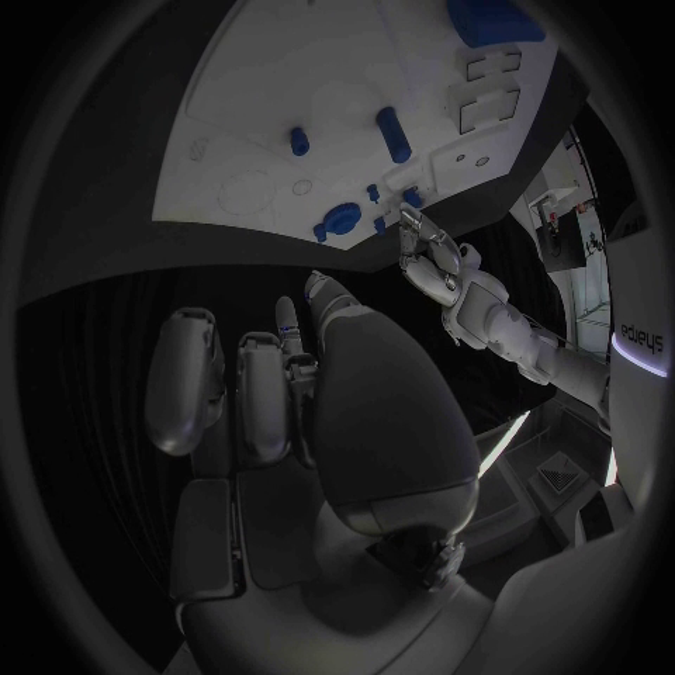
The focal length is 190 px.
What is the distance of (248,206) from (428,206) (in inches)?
13.70

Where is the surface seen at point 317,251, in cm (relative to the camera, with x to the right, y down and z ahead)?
(-3.7, -16.0, 42.4)

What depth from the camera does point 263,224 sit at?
0.241 meters

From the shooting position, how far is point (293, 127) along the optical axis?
109 mm

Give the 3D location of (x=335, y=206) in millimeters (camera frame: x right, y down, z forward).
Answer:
(4, -158, 259)

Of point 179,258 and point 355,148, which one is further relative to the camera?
point 179,258

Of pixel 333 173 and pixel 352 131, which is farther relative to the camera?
pixel 333 173

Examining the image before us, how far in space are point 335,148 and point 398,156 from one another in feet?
0.198

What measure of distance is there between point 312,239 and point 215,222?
191mm

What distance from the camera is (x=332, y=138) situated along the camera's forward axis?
0.130m

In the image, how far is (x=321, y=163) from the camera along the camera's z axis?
0.509 ft

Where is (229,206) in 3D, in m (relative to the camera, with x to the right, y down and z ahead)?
(-0.119, -0.120, 0.178)

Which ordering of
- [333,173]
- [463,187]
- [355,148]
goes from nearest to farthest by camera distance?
[355,148] → [333,173] → [463,187]

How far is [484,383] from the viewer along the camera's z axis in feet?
3.119

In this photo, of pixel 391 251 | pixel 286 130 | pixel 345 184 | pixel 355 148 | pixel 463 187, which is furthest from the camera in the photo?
pixel 391 251

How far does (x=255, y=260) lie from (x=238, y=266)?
0.037 meters

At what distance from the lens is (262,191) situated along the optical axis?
18.0cm

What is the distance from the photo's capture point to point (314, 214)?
0.865ft

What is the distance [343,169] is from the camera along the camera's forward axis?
0.171m

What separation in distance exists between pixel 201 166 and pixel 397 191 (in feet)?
0.850

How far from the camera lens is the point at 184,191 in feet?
0.422

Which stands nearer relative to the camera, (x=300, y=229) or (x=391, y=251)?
(x=300, y=229)

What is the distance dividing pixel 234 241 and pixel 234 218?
5.7cm
